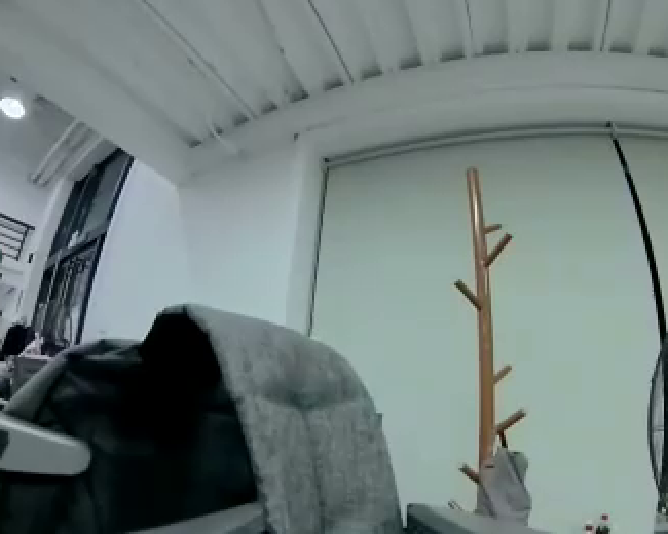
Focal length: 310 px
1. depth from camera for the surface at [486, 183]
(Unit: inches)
approximately 62 inches
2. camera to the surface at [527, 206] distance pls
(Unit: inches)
approximately 56 inches
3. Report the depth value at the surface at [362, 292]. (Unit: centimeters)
approximately 159 centimeters
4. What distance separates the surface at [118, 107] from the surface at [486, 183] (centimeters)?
approximately 238 centimeters
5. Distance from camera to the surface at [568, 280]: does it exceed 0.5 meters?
yes
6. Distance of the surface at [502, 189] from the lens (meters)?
approximately 1.52 meters
